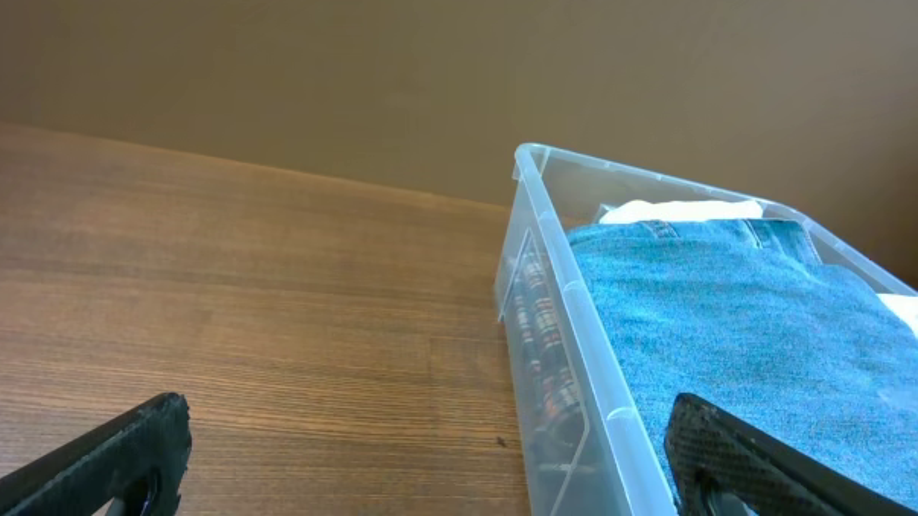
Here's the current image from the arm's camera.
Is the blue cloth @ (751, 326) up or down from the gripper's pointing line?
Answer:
down
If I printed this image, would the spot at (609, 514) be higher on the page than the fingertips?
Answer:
no
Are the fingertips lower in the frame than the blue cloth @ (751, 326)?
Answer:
yes
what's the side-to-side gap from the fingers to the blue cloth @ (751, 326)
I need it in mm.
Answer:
right by 154 millimetres
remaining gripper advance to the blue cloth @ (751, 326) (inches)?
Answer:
4.9 inches
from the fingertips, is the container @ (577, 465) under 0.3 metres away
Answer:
yes
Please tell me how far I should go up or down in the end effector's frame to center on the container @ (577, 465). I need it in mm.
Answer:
down by 109 millimetres
